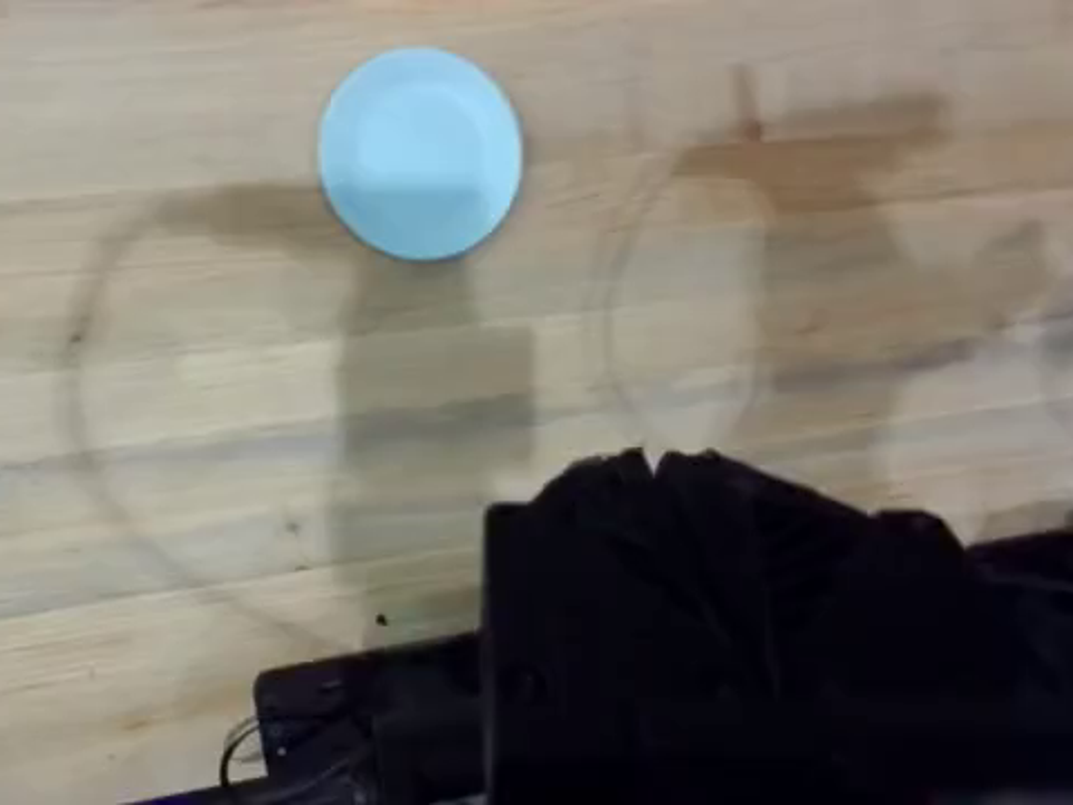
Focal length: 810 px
1. I'd like to know the width of the blue plate at 419,153. In cm, please.
11.6 cm
